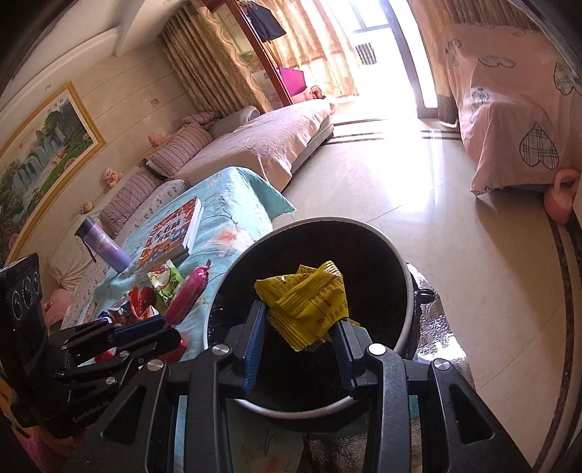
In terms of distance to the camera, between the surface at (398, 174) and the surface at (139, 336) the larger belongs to the surface at (398, 174).
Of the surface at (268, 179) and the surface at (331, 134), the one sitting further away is the surface at (331, 134).
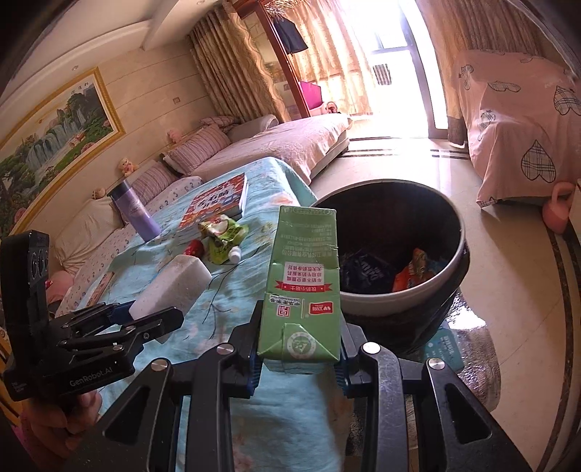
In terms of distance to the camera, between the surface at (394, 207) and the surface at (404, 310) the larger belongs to the surface at (394, 207).
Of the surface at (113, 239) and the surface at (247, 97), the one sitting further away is the surface at (247, 97).
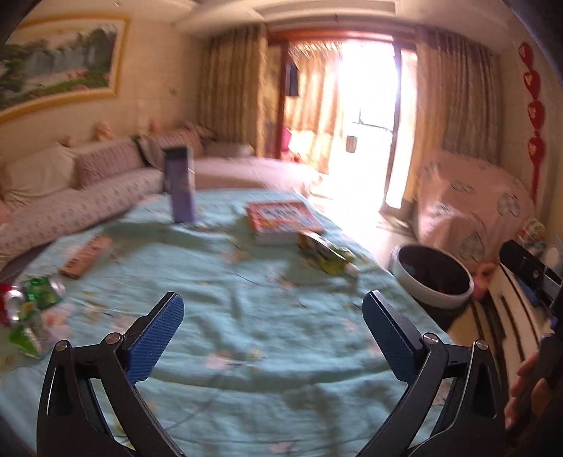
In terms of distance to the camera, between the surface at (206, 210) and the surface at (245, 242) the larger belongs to the surface at (206, 210).
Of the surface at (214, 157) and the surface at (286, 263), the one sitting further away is the surface at (214, 157).
